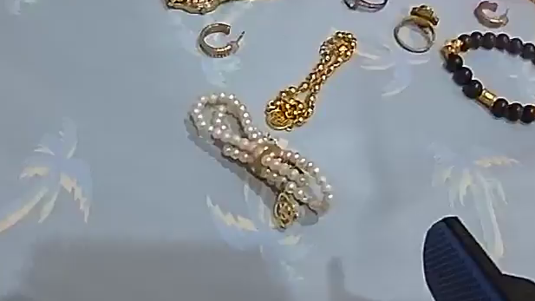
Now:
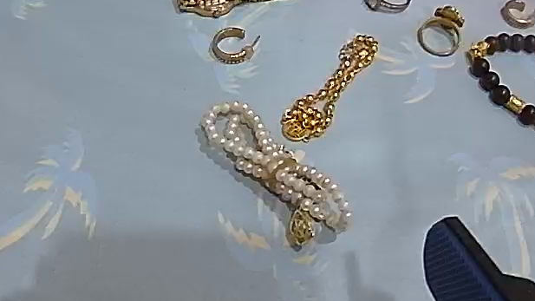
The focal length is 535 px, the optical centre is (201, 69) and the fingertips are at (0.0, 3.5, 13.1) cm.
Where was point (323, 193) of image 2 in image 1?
[307, 176]
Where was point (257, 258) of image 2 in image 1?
[245, 239]
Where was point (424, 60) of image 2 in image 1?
[401, 56]
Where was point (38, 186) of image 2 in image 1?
[34, 173]
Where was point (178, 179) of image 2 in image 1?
[168, 165]
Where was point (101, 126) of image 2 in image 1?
[94, 115]
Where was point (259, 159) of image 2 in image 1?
[245, 145]
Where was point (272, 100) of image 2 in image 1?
[257, 91]
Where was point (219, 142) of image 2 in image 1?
[207, 130]
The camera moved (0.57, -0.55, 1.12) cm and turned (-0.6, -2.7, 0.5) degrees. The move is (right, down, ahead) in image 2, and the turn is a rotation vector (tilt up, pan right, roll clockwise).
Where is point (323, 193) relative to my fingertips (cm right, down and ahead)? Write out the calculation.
Same point in image 1: (307, 176)
Lens distortion: small
Without the rotation = (307, 176) rotated by (0.6, 2.7, -0.5) degrees = (334, 170)
Shift in y = 170 - 193 = -23 px
Pixels from centre = 170 - 69 = 101 px
Depth = (focal length * move down - pixels from centre * move ahead) / shift = (535 * (-0.55) - 101 * 1.12) / (-23) = (-294.25 - 113.12) / (-23) = -407.37 / (-23) = 17.7 cm
Right of the camera ~ 4.2 cm
Down from the camera ~ 4.2 cm
From the fingertips = (right, down, depth) - fingertips = (4.2, 4.2, 17.7) - (0.0, 3.5, 13.1) = (4.2, 0.7, 4.6) cm
Between the fingers? no
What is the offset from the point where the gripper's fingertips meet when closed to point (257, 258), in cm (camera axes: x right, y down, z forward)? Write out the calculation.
Same point in image 1: (245, 239)
Lens distortion: too large to triangulate
Estimated depth ~ 17.4 cm
Right of the camera ~ 1.9 cm
Down from the camera ~ 6.4 cm
From the fingertips = (right, down, depth) - fingertips = (1.9, 6.4, 17.4) - (0.0, 3.5, 13.1) = (1.9, 2.9, 4.3) cm
Between the fingers? no
